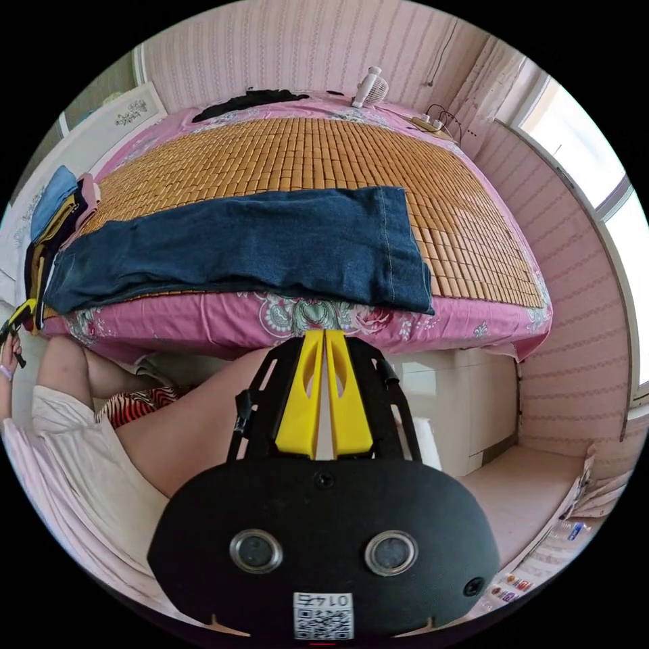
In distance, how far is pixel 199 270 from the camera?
27.0 centimetres

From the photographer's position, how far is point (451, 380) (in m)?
0.86

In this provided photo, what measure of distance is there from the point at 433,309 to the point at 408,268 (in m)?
0.08

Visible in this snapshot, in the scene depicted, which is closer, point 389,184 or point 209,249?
point 209,249

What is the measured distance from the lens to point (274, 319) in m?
0.28

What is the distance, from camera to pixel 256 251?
28.2cm

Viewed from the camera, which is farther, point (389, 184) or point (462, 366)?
point (462, 366)

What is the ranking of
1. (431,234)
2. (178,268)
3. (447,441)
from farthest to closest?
1. (447,441)
2. (431,234)
3. (178,268)

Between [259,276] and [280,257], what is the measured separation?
46mm

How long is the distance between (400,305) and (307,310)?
0.490ft

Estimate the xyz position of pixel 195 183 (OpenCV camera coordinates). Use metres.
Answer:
(-0.348, -0.392, 0.340)

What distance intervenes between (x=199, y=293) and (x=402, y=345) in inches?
14.81

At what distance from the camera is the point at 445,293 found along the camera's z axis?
31.0 cm

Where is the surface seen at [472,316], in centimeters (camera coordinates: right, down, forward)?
(30.1, -3.0, 32.1)

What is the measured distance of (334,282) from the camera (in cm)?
28.5

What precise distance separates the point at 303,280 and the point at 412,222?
0.938ft

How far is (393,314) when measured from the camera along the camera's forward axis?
0.31 metres

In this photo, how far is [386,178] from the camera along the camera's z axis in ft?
1.29

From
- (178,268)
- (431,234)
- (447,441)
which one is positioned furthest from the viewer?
(447,441)

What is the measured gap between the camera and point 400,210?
0.34 m

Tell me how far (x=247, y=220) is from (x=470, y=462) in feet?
4.84

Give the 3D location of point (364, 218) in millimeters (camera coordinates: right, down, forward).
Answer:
(73, -213, 319)

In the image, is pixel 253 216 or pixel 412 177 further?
pixel 412 177
